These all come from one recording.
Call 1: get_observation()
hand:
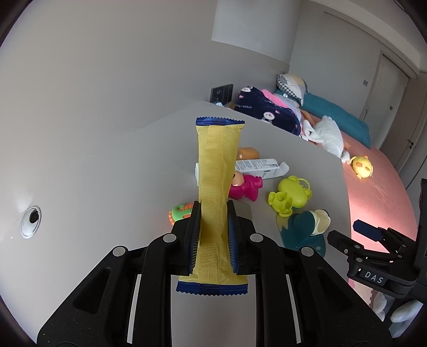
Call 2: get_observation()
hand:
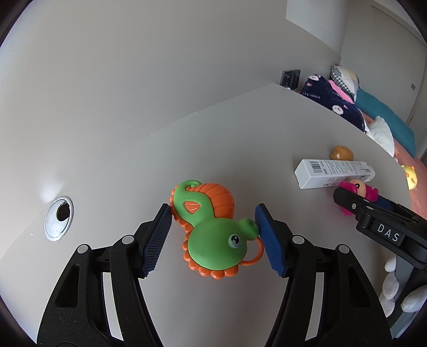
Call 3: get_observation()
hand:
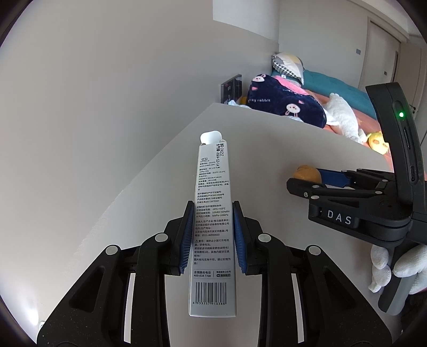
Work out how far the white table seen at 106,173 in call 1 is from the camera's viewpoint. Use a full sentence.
The z-distance from the camera to the white table seen at 106,173 in call 1 is 23.5 centimeters.
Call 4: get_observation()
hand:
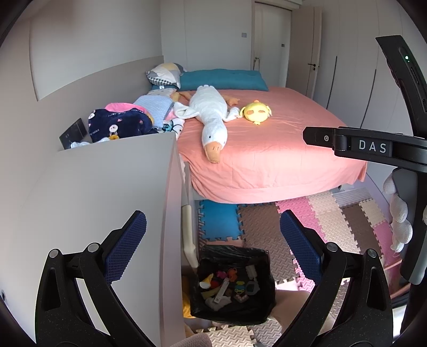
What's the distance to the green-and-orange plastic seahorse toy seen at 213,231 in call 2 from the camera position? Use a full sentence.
The camera depth at the green-and-orange plastic seahorse toy seen at 213,231 in call 2 is 9.3 centimeters.
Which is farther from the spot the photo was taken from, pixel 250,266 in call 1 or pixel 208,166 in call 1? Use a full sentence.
Ranking pixel 250,266 in call 1 and pixel 208,166 in call 1 by depth, the farther comes out as pixel 208,166 in call 1.
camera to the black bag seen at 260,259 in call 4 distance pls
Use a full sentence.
The camera is separated from the black bag seen at 260,259 in call 4 by 71.3 centimeters.
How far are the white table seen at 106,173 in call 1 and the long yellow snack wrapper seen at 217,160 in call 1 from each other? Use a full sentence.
Between the white table seen at 106,173 in call 1 and the long yellow snack wrapper seen at 217,160 in call 1, the distance is 21.1 centimeters.
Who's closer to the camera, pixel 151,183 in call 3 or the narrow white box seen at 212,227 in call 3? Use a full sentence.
Between pixel 151,183 in call 3 and the narrow white box seen at 212,227 in call 3, the one closer to the camera is the narrow white box seen at 212,227 in call 3.
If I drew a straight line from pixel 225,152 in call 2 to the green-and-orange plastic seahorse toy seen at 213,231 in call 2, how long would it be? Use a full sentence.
Taking depth into account, pixel 225,152 in call 2 and the green-and-orange plastic seahorse toy seen at 213,231 in call 2 are 13.5 centimeters apart.
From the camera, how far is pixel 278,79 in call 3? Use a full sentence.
Pixel 278,79 in call 3 has a depth from the camera of 50.8 centimeters.
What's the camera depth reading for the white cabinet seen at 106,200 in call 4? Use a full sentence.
The distance from the camera to the white cabinet seen at 106,200 in call 4 is 25.6 centimeters.
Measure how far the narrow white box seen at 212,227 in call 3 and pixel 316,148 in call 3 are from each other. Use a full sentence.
Between the narrow white box seen at 212,227 in call 3 and pixel 316,148 in call 3, the distance is 25.9 centimeters.
